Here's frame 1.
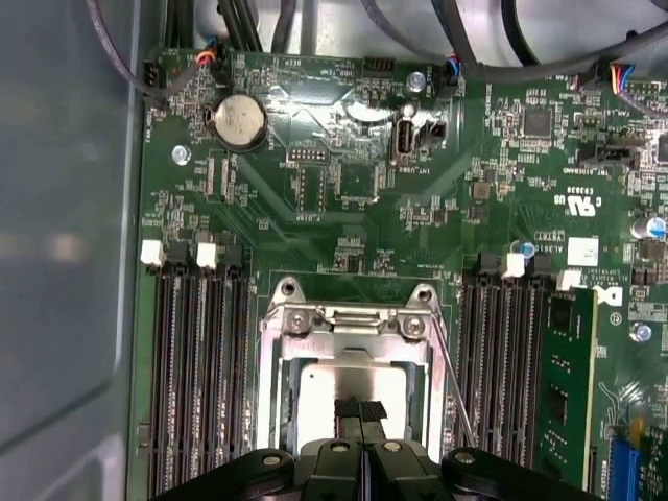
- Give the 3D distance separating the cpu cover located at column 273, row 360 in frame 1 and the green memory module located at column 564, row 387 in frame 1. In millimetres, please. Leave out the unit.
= 110
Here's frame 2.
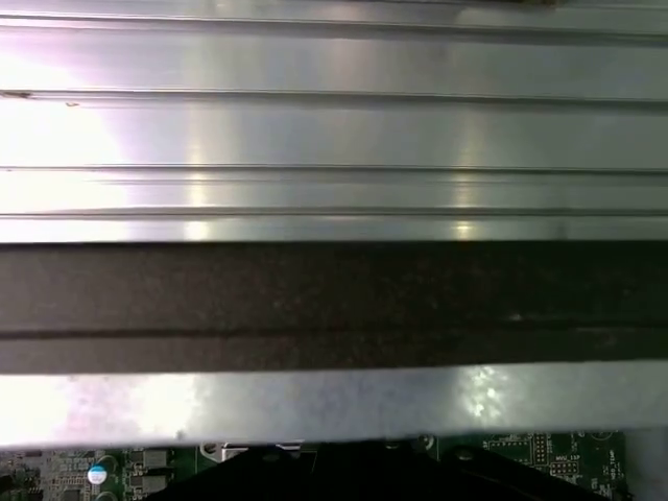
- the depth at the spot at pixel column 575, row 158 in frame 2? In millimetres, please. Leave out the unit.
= 230
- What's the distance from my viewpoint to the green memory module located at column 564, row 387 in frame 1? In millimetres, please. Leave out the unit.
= 151
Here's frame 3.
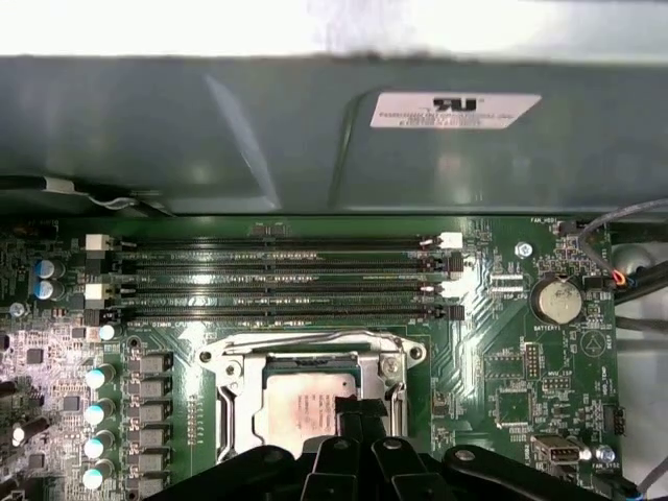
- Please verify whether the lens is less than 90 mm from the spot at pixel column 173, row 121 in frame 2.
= no
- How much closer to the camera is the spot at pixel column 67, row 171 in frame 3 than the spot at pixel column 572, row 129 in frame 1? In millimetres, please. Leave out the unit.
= 41
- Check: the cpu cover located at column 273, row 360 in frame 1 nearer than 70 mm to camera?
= no
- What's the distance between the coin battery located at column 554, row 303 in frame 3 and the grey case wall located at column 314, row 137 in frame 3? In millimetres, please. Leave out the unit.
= 147
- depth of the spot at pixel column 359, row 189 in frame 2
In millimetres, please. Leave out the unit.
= 228
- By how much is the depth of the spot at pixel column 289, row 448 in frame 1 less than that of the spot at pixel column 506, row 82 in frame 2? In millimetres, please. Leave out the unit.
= 64
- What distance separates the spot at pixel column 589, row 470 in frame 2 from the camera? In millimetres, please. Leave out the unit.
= 188
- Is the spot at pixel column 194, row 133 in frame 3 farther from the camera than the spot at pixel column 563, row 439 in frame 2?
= no
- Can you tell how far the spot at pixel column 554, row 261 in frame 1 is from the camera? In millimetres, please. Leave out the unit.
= 171
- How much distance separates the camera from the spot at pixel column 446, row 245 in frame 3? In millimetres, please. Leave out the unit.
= 176
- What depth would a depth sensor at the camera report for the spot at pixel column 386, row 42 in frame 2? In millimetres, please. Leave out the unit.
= 224
